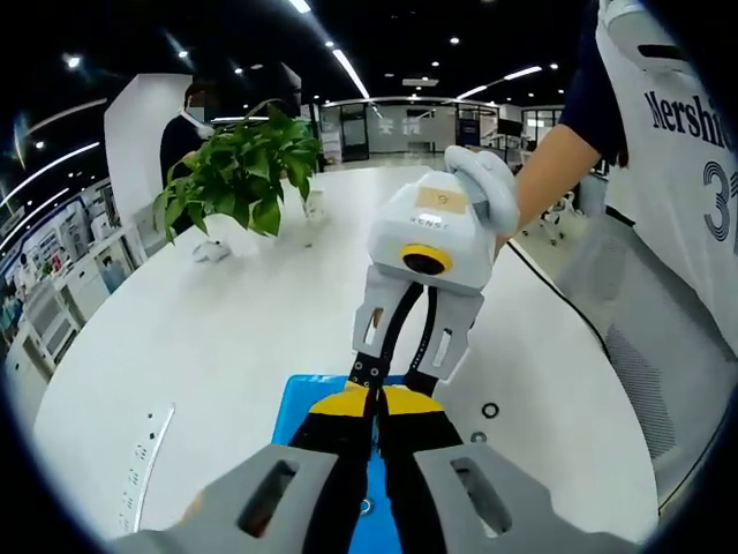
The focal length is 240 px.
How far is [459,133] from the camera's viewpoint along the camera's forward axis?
5274 millimetres

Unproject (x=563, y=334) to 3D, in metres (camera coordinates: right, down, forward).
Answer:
(0.266, 0.079, 0.257)

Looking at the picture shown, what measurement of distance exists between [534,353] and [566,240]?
2722mm

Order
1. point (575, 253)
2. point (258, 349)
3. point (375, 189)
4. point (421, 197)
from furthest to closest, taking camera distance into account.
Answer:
point (375, 189) > point (575, 253) > point (258, 349) > point (421, 197)

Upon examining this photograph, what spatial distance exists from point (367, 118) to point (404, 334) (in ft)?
21.481

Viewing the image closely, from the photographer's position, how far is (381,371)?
159 mm

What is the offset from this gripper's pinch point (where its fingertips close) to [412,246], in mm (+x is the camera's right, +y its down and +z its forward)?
(16, -74, 2)

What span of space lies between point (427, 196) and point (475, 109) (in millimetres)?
6983

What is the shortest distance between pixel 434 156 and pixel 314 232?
5.988 m

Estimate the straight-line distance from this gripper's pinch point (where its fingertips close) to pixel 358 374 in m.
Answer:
0.046

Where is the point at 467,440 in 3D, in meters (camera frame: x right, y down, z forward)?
(0.087, 0.149, 0.175)

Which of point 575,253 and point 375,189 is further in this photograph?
point 375,189

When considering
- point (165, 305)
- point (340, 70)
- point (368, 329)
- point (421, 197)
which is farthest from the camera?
point (340, 70)

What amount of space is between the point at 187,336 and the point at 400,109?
663.4 centimetres

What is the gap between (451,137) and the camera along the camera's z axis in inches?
212.61

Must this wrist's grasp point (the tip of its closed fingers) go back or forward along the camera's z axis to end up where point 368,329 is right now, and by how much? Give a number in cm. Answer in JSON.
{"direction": "forward", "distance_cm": 6.9}

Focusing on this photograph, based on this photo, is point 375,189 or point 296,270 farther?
point 375,189

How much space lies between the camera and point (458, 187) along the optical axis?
0.392ft

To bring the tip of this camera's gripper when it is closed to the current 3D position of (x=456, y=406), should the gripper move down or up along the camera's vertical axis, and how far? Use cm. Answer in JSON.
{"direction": "down", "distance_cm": 7.0}

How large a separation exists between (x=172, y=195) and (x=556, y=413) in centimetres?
68.4

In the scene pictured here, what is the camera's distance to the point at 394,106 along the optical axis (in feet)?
16.781

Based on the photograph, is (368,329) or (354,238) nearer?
(368,329)

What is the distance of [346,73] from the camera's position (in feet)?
12.287

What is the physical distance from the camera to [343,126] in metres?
5.473

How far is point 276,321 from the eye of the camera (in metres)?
0.332

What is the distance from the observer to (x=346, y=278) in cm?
41.7

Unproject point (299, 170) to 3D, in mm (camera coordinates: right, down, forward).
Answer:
(-146, -211, 430)
